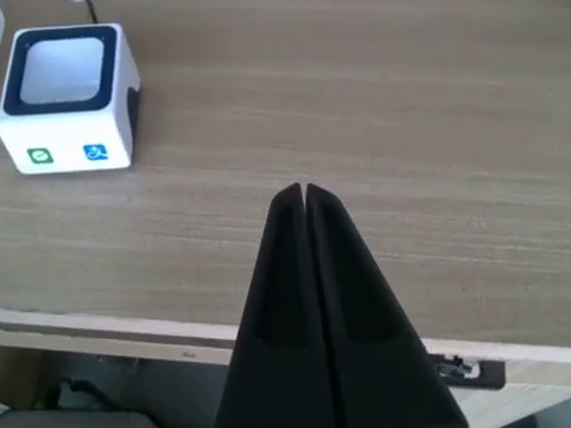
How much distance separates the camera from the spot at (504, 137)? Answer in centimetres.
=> 44.1 centimetres
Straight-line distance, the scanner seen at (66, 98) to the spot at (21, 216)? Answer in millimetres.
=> 101 millimetres
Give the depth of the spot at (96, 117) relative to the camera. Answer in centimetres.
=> 36.3 centimetres
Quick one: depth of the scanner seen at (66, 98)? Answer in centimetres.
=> 37.1 centimetres
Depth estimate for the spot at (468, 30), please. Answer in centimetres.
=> 52.3 centimetres
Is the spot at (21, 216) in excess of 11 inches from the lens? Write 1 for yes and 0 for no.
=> 1
